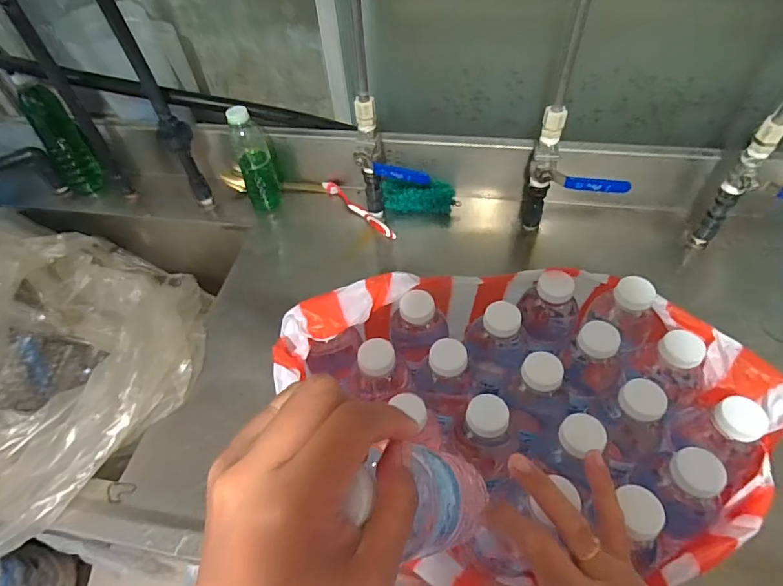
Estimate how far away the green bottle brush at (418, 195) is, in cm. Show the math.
Edges: (382, 197), (455, 197)
Actual size parallel to the image plane ≈ 12.0 cm
Apparent size = 455 − 382 = 73 px
Focal length ≈ 470 px
Distance from the camera = focal length × actual size / apparent size = 470 × 12.0 / 73 = 77.3 cm
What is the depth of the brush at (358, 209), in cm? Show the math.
Edges: (322, 182), (396, 237)
Actual size parallel to the image plane ≈ 15.5 cm
Apparent size = √((396 − 322)² + (237 − 182)²) = 92 px
Distance from the camera = focal length × actual size / apparent size = 470 × 15.5 / 92 = 79.2 cm
